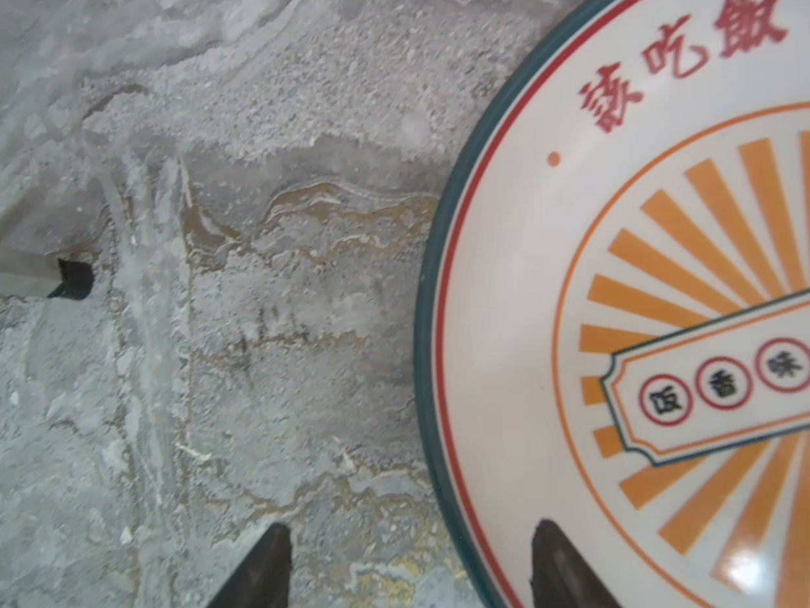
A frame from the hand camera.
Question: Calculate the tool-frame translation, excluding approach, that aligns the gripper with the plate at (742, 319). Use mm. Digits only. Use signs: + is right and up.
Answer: 87, 31

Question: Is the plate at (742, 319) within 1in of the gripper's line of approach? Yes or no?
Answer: No

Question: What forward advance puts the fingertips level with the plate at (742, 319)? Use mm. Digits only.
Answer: 40

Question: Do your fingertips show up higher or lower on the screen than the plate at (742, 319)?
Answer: Lower

